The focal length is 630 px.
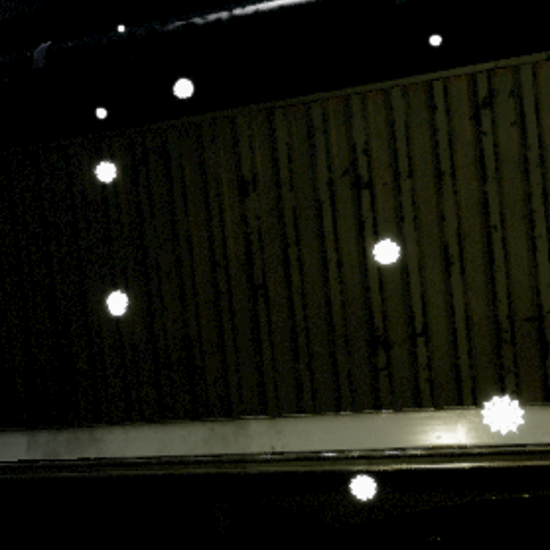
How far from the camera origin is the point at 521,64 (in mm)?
4706

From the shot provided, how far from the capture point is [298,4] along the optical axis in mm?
8123

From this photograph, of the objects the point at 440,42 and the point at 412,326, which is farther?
the point at 440,42

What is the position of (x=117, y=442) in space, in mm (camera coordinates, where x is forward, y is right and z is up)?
(4920, -1288, -1365)

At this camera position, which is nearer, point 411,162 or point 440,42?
point 411,162

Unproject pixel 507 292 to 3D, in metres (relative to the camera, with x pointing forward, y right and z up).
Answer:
(4.74, 1.58, -0.14)

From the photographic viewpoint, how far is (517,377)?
4755mm

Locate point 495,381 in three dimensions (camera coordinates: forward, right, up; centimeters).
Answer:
(478, 152, -77)

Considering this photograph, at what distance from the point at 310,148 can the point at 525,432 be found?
2493 mm

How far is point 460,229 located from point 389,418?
1.45m

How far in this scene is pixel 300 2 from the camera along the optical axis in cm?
812

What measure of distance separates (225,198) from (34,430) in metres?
2.54

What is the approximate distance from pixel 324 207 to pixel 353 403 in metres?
1.48

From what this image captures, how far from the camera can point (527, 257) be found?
476 cm

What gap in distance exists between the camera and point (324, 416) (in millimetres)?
4837

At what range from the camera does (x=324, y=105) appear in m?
4.85

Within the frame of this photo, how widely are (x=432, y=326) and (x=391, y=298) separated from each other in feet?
1.15

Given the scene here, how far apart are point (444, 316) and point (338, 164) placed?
4.43ft

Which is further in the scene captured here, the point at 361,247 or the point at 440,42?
the point at 440,42

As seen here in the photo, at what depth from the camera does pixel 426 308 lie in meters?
4.81

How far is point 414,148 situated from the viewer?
4816mm
